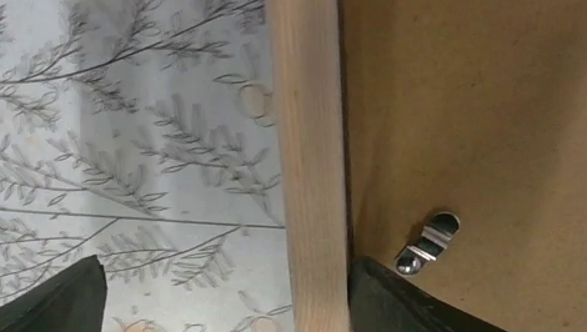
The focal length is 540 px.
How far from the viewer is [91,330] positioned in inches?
5.04

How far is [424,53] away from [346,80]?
0.020m

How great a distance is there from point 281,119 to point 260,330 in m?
0.078

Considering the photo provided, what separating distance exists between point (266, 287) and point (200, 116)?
2.32 inches

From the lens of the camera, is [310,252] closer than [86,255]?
Yes

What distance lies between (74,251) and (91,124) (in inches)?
1.87

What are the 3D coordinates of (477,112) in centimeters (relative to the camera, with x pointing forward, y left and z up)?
(14.4, -4.6, 1.3)

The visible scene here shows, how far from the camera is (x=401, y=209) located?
0.156 metres

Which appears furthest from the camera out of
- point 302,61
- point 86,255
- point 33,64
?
point 86,255

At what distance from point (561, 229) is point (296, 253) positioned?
7.1 cm

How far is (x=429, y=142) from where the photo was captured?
14.8 centimetres

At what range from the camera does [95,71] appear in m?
0.151

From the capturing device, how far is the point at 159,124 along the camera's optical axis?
15.5cm

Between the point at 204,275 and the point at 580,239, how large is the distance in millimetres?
108

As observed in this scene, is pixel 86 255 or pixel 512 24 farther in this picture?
pixel 86 255

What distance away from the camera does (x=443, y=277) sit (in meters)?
0.162

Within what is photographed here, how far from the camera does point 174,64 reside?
0.148 meters

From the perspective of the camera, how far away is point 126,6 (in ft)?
0.472

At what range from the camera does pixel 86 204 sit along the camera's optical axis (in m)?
0.168

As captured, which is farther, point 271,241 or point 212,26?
point 271,241

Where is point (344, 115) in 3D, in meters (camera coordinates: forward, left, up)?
(0.144, -0.013, 0.013)

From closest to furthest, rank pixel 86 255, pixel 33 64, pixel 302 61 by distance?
pixel 302 61, pixel 33 64, pixel 86 255

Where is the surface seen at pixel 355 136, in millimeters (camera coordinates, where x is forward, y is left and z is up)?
(150, -16, 8)
